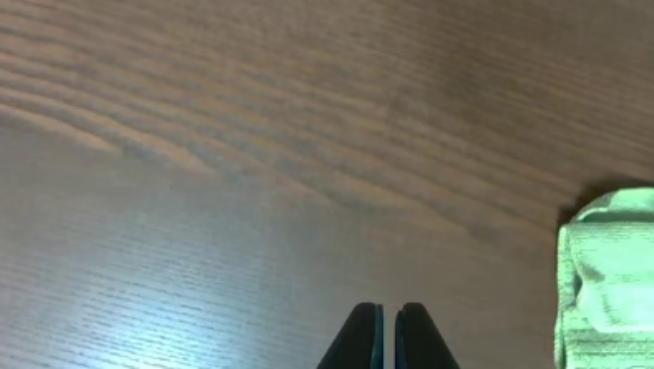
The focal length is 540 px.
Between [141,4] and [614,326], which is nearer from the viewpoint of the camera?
[614,326]

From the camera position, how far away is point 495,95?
13.54 inches

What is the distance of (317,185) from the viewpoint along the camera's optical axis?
1.122ft

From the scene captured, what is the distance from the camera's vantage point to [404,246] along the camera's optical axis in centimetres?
34.2

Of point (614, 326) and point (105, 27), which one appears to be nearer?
point (614, 326)

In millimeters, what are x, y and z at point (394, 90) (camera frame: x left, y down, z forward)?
(-44, -61, 343)

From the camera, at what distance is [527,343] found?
34.3cm

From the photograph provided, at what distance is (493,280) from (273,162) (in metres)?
0.16

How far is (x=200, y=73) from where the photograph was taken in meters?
0.34

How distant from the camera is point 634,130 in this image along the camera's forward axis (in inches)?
13.59

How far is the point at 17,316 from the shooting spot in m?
0.34

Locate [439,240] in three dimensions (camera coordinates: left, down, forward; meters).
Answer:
(-0.072, 0.035, 0.343)

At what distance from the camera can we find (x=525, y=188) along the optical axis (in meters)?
0.34

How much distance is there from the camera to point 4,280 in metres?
0.34

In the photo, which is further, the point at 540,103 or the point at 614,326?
the point at 540,103

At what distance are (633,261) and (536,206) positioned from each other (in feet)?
0.22

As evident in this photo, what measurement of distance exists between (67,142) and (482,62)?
26.3cm

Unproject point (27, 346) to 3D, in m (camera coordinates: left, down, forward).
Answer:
(0.172, 0.093, 0.339)

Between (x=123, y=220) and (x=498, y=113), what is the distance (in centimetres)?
24.3

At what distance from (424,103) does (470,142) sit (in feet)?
0.13

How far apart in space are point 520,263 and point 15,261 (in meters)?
0.31
